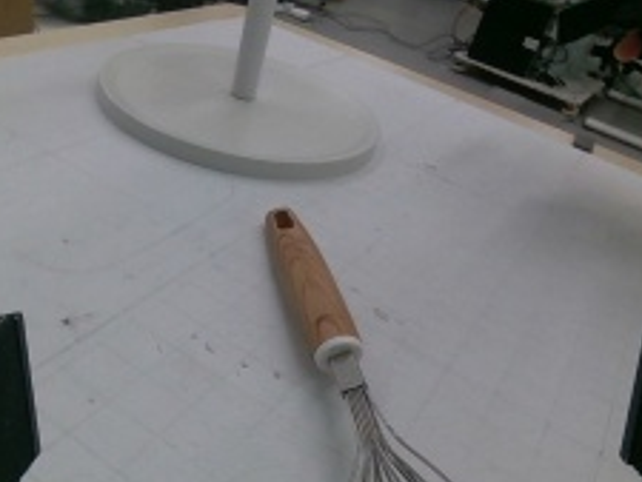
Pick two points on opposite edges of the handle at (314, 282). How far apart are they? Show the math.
Actual size ≈ 2.2 cm
Edges: (287, 295), (331, 275)
Size in the image = √((331 − 287)² + (295 − 275)²) = 48 px
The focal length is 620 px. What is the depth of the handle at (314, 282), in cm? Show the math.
Depth = focal length × actual size ÷ size in the image = 620 × 2.2 ÷ 48 = 28.4 cm
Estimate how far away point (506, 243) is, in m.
0.39
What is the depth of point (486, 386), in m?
0.28
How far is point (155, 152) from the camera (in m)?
0.38
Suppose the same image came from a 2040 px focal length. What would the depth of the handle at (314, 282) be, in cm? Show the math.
Depth = focal length × actual size ÷ size in the image = 2040 × 2.2 ÷ 48 = 93.5 cm
